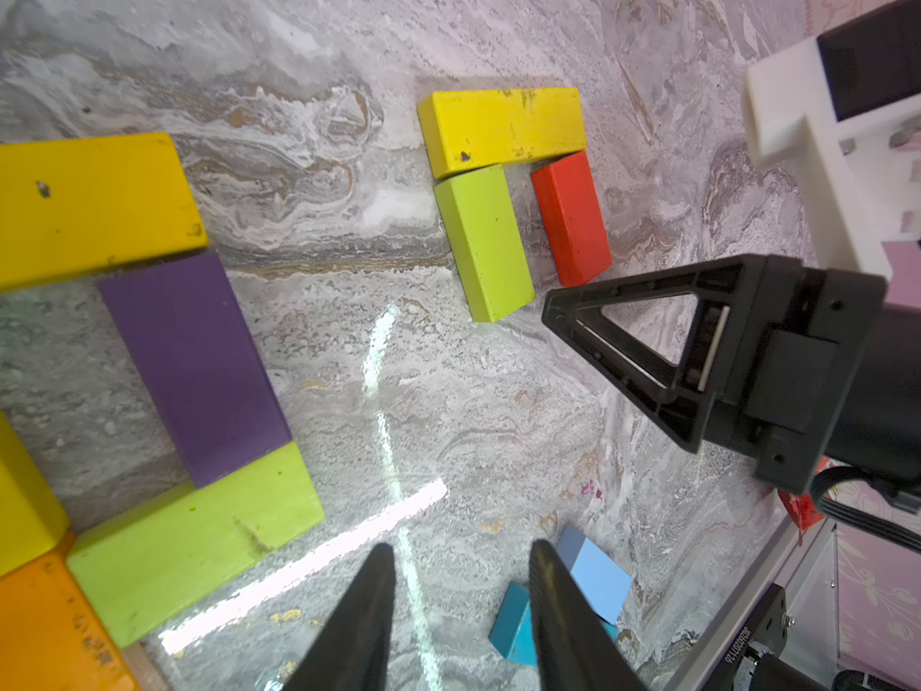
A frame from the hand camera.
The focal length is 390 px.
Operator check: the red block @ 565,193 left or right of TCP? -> right
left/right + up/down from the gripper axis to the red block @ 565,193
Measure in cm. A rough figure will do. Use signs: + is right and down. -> (5, -6)
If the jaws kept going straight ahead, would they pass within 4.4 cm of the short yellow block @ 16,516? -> no
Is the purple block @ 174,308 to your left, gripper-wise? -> yes
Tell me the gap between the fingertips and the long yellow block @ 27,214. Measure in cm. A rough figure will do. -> 13
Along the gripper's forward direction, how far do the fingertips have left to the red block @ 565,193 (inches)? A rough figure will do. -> 6
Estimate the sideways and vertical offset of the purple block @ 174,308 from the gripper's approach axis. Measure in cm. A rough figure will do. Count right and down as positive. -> (-8, -5)
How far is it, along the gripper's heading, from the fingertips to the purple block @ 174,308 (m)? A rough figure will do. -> 0.04
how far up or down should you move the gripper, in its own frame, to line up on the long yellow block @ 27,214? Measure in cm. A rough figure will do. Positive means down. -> -7
